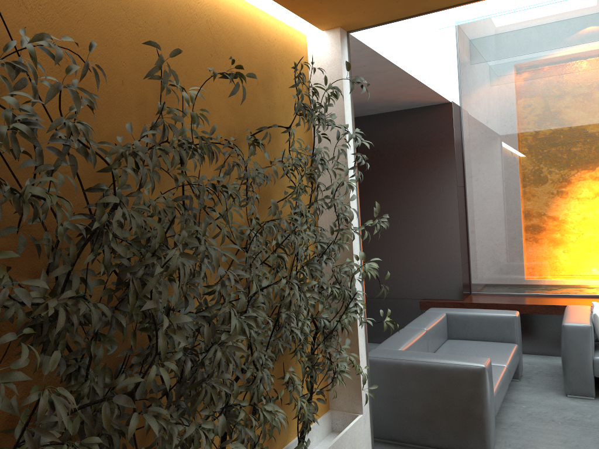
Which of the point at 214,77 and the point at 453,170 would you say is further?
the point at 453,170

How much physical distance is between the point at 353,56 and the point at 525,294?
392cm

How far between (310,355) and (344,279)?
2.37 ft

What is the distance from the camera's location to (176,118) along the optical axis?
1.84 metres

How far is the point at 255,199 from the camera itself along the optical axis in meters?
2.67

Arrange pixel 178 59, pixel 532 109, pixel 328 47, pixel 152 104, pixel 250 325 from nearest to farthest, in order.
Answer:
pixel 250 325 < pixel 152 104 < pixel 178 59 < pixel 328 47 < pixel 532 109

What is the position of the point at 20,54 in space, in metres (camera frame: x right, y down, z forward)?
(-0.89, -0.54, 1.65)

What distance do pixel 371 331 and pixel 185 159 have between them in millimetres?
5362

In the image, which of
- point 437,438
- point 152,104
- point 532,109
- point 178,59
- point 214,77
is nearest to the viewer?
point 214,77

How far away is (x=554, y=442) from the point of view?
3.77 metres

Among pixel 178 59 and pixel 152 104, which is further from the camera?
pixel 178 59

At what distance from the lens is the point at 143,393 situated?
162 centimetres

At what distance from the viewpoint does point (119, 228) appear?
167 cm

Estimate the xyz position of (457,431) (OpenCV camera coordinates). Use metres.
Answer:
(1.11, 1.45, 3.64)

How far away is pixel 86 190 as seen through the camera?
1.72 m

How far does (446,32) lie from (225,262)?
15.7 feet

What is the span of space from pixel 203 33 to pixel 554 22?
5105mm

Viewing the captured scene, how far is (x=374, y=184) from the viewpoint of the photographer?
22.1ft

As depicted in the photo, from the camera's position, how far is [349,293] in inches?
123

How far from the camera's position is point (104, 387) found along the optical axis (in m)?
1.66

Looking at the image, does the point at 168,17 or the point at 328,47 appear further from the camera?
the point at 328,47

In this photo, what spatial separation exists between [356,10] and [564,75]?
400 centimetres

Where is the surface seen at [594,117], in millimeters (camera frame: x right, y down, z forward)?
(3369, -1225, 5922)
